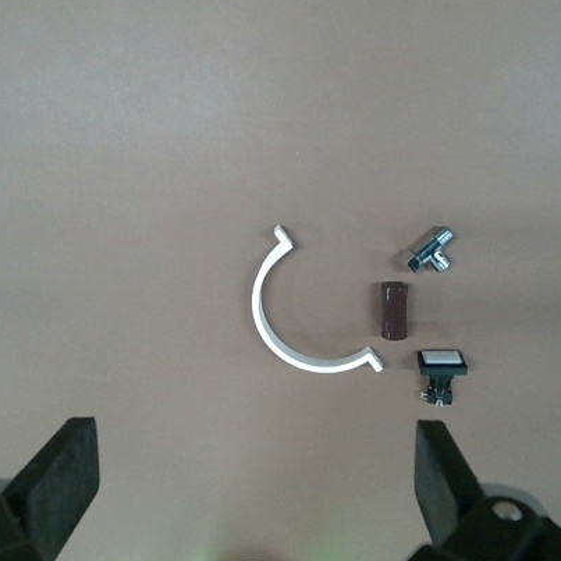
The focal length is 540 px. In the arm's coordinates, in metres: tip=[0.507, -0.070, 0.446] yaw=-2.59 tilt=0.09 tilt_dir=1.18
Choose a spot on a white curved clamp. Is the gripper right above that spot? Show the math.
White curved clamp: at (283, 351)
Where the gripper would land: (310, 245)
Gap right in the image ≈ -0.032 m
Gap up in the image ≈ -0.118 m
Image right, in the arm's axes = (cos(yaw), sin(yaw)) = (cos(-2.59), sin(-2.59)) = (-0.852, -0.524)
Image up, in the arm's axes = (-sin(yaw), cos(yaw)) = (0.524, -0.852)
Move = gap right · image right + gap up · image up = -0.032 · (-0.852, -0.524) + (-0.118) · (0.524, -0.852) = (-0.035, 0.117) m
Target = tip + move = (0.507, -0.070) + (-0.035, 0.117) = (0.472, 0.047) m
Length of the move = √((-0.035)² + 0.117²) = 0.122 m
Lined up (within 0.02 m)? 0.122 ≥ 0.02, so no
